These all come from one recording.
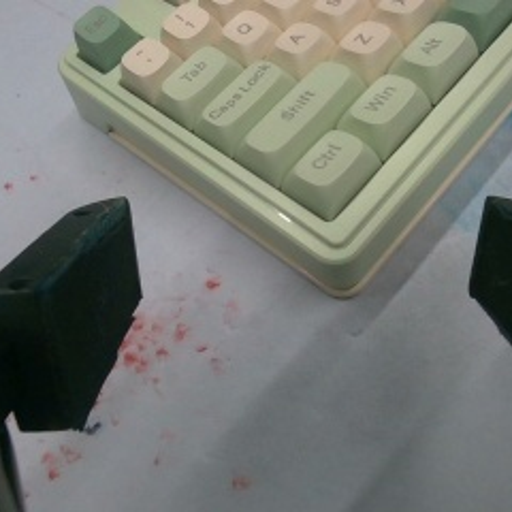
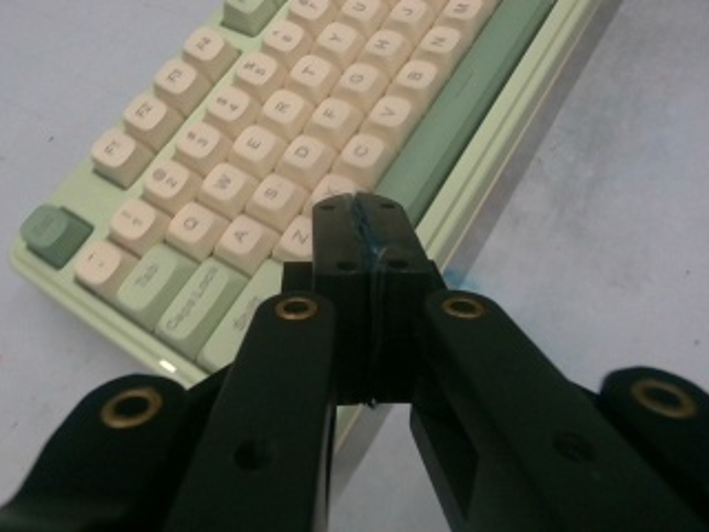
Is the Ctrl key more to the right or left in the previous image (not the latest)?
right
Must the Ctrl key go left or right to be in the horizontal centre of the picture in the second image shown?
right
